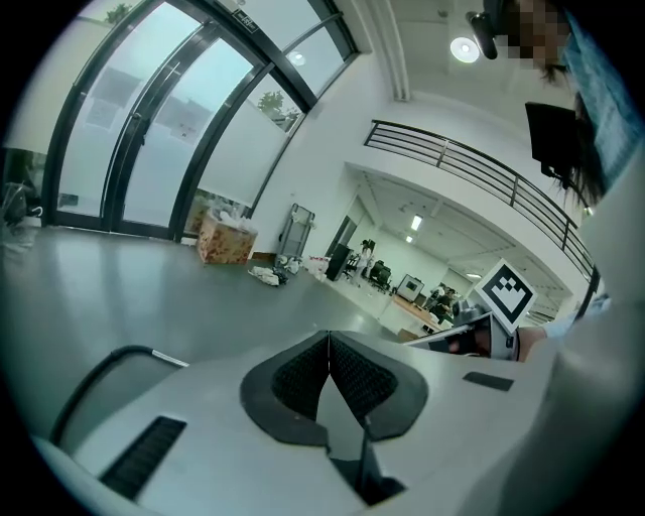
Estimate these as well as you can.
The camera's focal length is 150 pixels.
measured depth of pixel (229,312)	108.3 cm
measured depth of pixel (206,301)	102.4 cm
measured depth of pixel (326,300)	228.4 cm
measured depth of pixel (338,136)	230.6 cm
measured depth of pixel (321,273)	325.6 cm
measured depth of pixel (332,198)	319.2 cm
